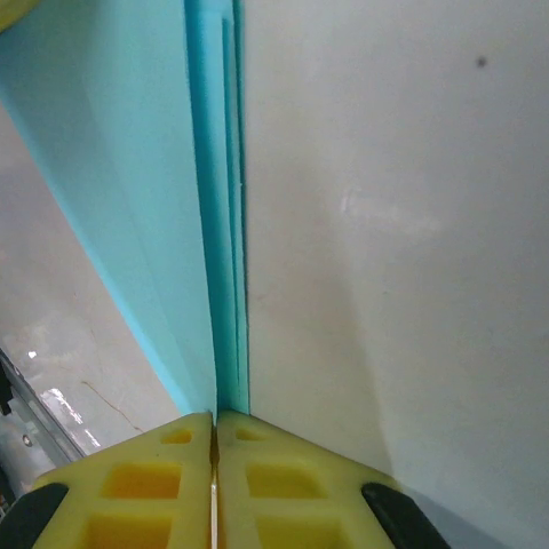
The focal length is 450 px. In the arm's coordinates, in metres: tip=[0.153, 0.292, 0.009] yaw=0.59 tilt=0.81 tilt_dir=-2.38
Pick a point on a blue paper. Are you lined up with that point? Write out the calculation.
Blue paper: at (156, 206)
Where the gripper would land, going straight down: (226, 427)
Error right in the picture ~ -0.017 m
Error up in the picture ~ 0.046 m
Picture right, in the arm's axes = (cos(yaw), sin(yaw)) = (cos(0.59), sin(0.59)) = (0.831, 0.556)
Picture up, in the arm's axes = (-sin(yaw), cos(yaw)) = (-0.556, 0.831)
Move = error right * picture right + error up * picture up = -0.017 * (0.831, 0.556) + 0.046 * (-0.556, 0.831) = (-0.040, 0.029) m
Goal = tip + move = (0.153, 0.292) + (-0.040, 0.029) = (0.113, 0.321) m
Length of the move = sqrt((-0.040)**2 + 0.029**2) = 0.049 m
Lined up (within 0.02 m)? 0.049 >= 0.02, so no
